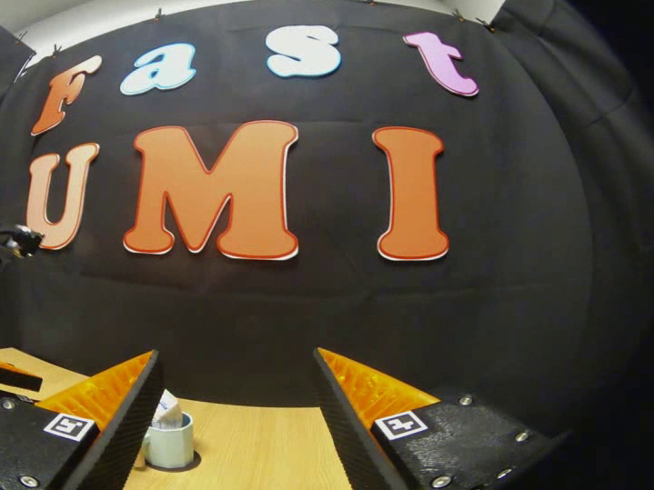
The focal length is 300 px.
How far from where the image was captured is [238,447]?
1.175 ft

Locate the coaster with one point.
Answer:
(188, 466)

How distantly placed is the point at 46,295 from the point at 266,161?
0.665m

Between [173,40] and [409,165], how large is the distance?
0.766 meters

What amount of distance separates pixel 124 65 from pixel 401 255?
0.933m

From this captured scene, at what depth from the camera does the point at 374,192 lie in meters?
0.533

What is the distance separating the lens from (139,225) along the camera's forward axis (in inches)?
19.54

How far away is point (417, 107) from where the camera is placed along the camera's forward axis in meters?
0.551

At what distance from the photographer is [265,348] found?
20.12 inches

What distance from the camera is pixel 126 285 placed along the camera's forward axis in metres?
0.491

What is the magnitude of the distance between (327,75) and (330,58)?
0.067 m

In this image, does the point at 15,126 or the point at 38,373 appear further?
the point at 15,126

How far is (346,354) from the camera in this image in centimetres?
52.5

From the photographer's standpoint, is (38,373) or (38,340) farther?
(38,340)

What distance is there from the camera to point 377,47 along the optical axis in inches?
22.51

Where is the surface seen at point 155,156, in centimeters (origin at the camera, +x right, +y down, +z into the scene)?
(-35.2, -21.4, 50.8)

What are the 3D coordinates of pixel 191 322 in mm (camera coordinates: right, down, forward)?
(-251, 175, 500)
